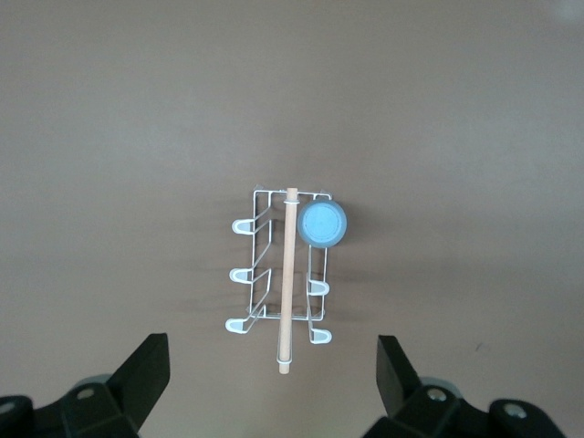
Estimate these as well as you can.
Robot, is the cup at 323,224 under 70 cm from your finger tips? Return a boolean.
true

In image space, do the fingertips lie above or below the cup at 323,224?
In the image, the fingertips are below the cup at 323,224.

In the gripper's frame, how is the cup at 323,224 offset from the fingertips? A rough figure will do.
It's 5 cm right, 3 cm up and 30 cm forward.

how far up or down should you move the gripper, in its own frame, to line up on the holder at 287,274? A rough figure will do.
Move 3 cm down.

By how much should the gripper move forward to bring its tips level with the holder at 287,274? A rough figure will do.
About 30 cm along the axis.

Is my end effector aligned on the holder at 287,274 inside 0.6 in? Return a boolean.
false

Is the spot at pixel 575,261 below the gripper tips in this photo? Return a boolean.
False.

